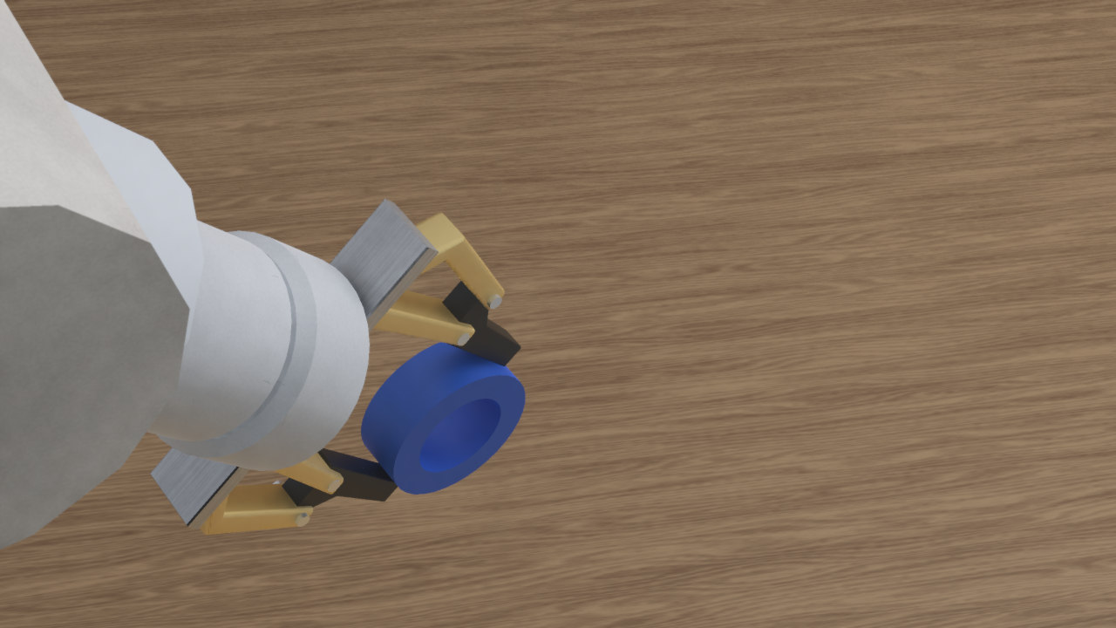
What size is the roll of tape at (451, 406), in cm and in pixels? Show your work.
Real size: about 4.9 cm
Edges: (381, 464), (502, 366)
Apparent size = sqrt((502 - 381)^2 + (464 - 366)^2) = 156 px
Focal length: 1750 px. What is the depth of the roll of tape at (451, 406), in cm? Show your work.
Depth = focal length * real size / apparent size = 1750 * 4.9 / 156 = 55.0 cm
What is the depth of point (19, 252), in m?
0.313
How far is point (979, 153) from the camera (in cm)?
209.1
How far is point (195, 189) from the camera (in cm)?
196.7
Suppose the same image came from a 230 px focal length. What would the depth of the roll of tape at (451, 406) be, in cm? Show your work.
Depth = focal length * real size / apparent size = 230 * 4.9 / 156 = 7.2 cm
